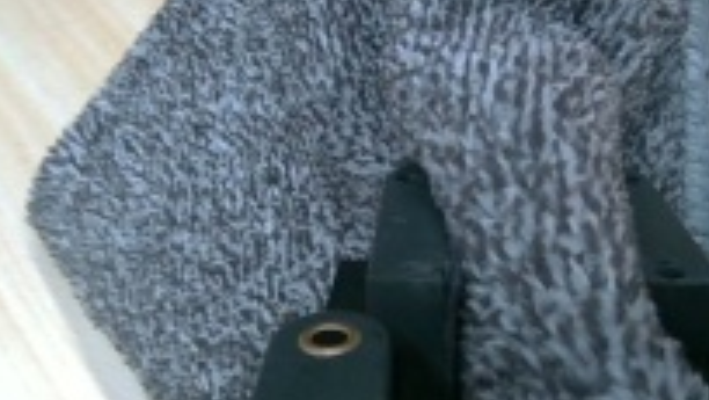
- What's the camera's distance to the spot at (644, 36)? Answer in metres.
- 0.101 m.
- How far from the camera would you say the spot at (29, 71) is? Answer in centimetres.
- 20.0 cm.
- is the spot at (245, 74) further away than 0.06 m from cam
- Yes.
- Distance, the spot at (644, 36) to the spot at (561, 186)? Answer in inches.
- 1.5 in.
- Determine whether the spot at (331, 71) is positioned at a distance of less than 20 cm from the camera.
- Yes.
